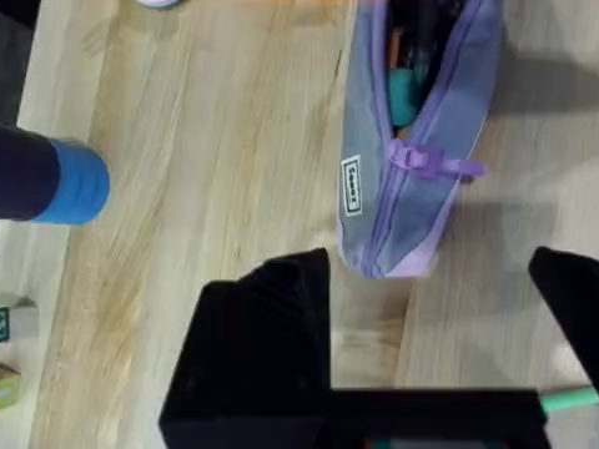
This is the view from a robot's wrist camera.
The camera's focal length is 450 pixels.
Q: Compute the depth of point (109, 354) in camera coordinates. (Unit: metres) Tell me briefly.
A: I'd say 0.420 m.
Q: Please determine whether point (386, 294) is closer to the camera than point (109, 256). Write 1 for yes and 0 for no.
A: 1
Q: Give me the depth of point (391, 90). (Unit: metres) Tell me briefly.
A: Estimated at 0.277 m.
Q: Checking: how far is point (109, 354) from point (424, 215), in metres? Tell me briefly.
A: That's roughly 0.310 m.
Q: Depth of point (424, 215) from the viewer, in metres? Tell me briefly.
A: 0.287 m.
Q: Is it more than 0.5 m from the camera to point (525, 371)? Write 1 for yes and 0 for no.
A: 0
